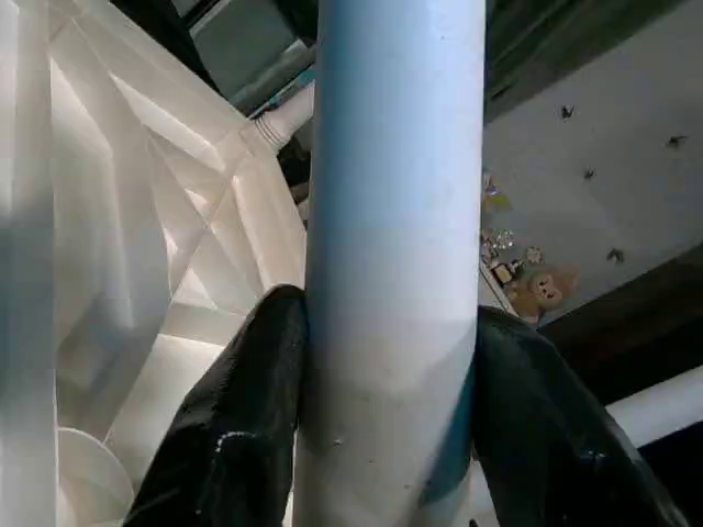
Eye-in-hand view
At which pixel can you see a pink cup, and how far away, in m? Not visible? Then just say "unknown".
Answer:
unknown
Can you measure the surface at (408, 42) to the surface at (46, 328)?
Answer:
0.201 m
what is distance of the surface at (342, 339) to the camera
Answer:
0.084 m
